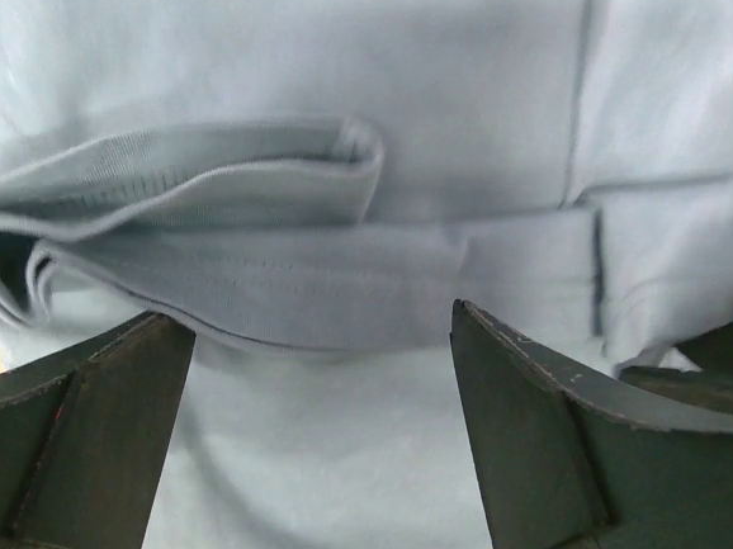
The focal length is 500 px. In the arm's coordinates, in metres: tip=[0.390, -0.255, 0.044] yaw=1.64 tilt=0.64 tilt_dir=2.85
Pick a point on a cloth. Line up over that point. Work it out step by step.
Cloth: at (154, 147)
Where the gripper would land: (313, 291)
Error right in the picture ≈ -0.045 m
Error up in the picture ≈ 0.047 m
Picture right, in the arm's axes = (cos(yaw), sin(yaw)) = (cos(1.64), sin(1.64)) = (-0.069, 0.998)
Picture up, in the arm's axes = (-sin(yaw), cos(yaw)) = (-0.998, -0.069)
Move = error right · picture right + error up · picture up = -0.045 · (-0.069, 0.998) + 0.047 · (-0.998, -0.069) = (-0.044, -0.048) m
Goal = tip + move = (0.390, -0.255) + (-0.044, -0.048) = (0.346, -0.303) m
Length of the move = √((-0.044)² + (-0.048)²) = 0.065 m
Lined up to begin with (within 0.02 m)? 0.065 ≥ 0.02, so no
